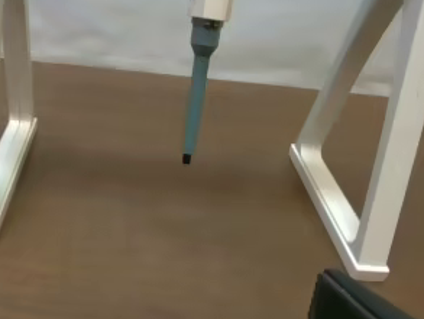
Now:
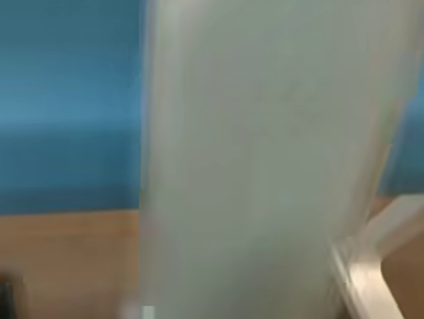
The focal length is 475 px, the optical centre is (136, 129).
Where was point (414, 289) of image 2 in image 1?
[353, 179]
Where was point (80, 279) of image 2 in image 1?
[135, 143]
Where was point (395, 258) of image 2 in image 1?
[343, 164]
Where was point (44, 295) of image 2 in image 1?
[112, 145]
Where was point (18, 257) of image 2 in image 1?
[95, 129]
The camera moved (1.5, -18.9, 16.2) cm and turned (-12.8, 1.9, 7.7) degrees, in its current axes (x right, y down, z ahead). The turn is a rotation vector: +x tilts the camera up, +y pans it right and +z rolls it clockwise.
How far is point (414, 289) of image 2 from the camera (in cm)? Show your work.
Match in image 1: (353, 179)
Lens distortion: small
With the camera's turn undone = (353, 179) rotated by (12.8, -1.9, -7.7) degrees = (333, 44)
Shift in y = 44 - 289 = -245 px
Pixels from centre = 44 - 129 = -85 px
Depth = (focal length · move down - pixels from centre · move ahead) / shift = (475 · (-18.9) - (-85) · 16.2) / (-245) = (-8977.5 - (-1377)) / (-245) = -7600.5 / (-245) = 31.0 cm
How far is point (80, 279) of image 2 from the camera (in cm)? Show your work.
Match in image 1: (135, 143)
Lens distortion: small
With the camera's turn undone = (135, 143) rotated by (12.8, -1.9, -7.7) degrees = (114, 37)
Shift in y = 37 - 279 = -242 px
Pixels from centre = 37 - 129 = -92 px
Depth = (focal length · move down - pixels from centre · move ahead) / shift = (475 · (-18.9) - (-92) · 16.2) / (-242) = (-8977.5 - (-1490.4)) / (-242) = -7487.1 / (-242) = 30.9 cm
